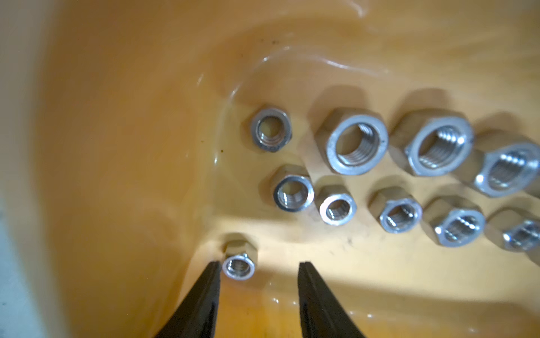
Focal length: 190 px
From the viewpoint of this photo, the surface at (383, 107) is 8.0 cm away.
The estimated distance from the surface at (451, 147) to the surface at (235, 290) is 13.0 cm.
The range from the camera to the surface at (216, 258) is 11.1 cm.
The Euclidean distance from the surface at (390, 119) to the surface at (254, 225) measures 8.0 cm.
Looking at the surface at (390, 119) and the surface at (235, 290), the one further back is the surface at (235, 290).
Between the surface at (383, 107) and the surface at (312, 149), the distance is 3.3 cm.
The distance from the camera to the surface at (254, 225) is 10.3 cm.
